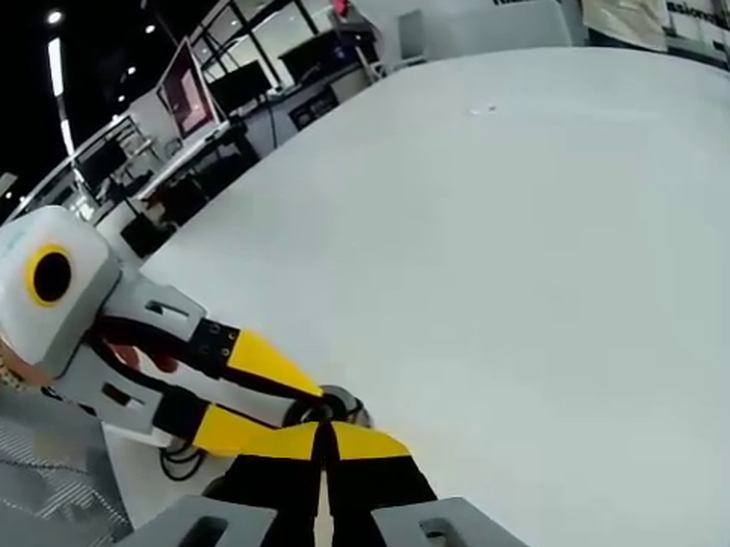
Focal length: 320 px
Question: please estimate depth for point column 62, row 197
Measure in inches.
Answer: It's about 127.3 inches away.

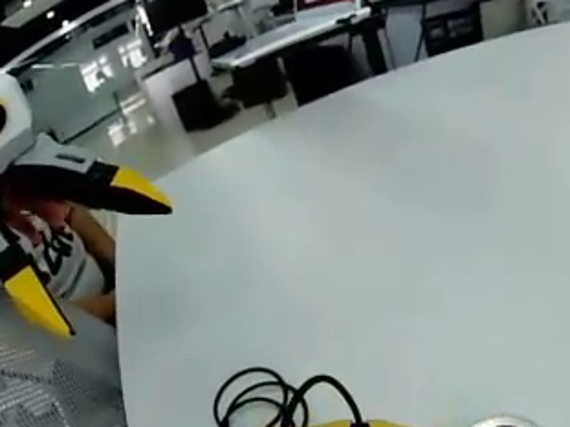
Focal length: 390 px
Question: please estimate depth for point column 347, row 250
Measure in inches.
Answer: It's about 10.5 inches away.

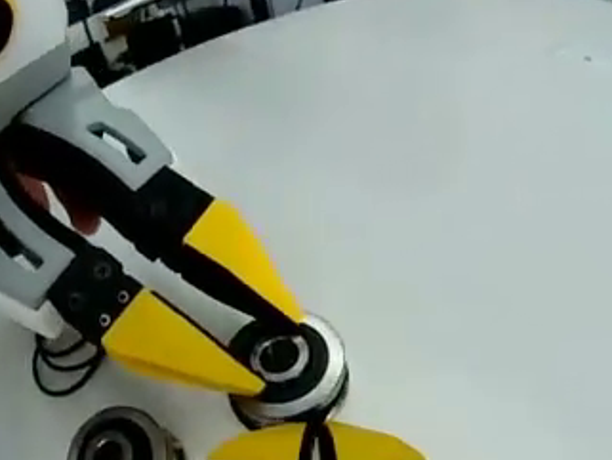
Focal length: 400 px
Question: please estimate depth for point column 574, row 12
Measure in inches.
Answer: It's about 20.4 inches away.

